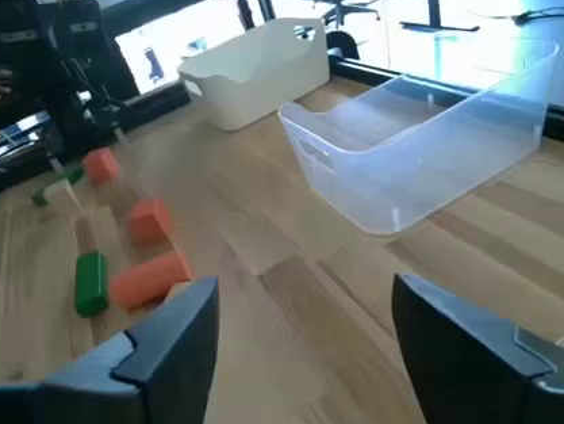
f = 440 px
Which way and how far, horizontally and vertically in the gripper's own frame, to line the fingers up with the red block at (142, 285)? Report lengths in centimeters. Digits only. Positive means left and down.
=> 11.3, 12.2
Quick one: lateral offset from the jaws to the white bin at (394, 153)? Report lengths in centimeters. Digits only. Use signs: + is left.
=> -7.5
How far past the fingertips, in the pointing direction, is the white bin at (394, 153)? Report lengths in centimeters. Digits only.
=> 20.1
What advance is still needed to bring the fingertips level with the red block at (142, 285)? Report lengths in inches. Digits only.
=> 8.6
